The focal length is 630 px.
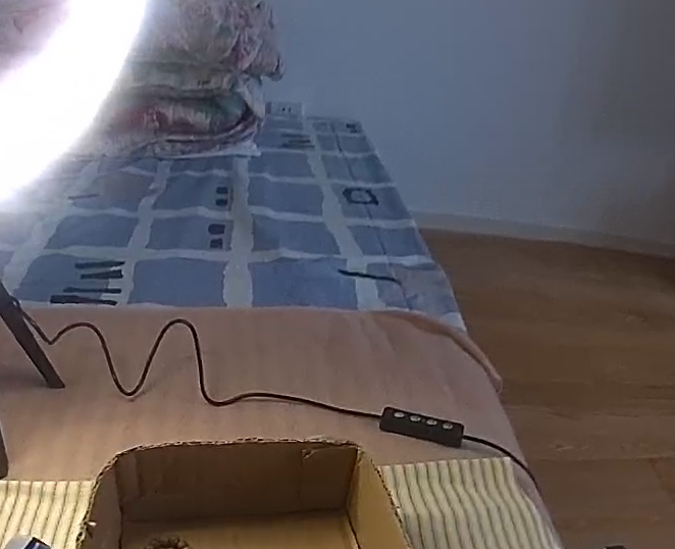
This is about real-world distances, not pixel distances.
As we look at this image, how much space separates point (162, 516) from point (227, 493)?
0.158ft

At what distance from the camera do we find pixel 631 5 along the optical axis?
157.8 centimetres

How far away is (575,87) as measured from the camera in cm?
169.4

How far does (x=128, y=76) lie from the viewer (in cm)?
110.1

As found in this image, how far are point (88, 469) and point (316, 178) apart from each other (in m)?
0.815

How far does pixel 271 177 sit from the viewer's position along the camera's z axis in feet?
3.746

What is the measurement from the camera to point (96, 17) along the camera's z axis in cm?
34.5

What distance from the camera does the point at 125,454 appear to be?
36.0 centimetres

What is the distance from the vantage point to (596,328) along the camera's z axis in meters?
1.434

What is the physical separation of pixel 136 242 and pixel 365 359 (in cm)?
40.4

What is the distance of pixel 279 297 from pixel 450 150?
1.175m

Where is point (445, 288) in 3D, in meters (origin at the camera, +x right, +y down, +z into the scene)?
(0.137, 0.016, 0.794)

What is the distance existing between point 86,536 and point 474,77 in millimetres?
1622

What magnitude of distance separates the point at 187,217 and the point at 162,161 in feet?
0.974

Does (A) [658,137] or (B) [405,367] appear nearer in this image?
(B) [405,367]

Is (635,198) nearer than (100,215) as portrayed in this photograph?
No

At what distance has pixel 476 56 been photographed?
164.6cm

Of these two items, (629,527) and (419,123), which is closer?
(629,527)

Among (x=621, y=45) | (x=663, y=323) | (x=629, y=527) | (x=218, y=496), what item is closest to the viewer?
(x=218, y=496)

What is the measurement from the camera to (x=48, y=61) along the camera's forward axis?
0.350m

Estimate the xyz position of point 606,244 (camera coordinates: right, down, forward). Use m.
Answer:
(0.877, -0.117, 1.927)

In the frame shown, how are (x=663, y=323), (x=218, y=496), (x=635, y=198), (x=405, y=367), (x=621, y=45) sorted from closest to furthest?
(x=218, y=496), (x=405, y=367), (x=663, y=323), (x=621, y=45), (x=635, y=198)

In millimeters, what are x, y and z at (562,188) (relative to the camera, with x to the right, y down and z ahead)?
(687, -277, 1836)
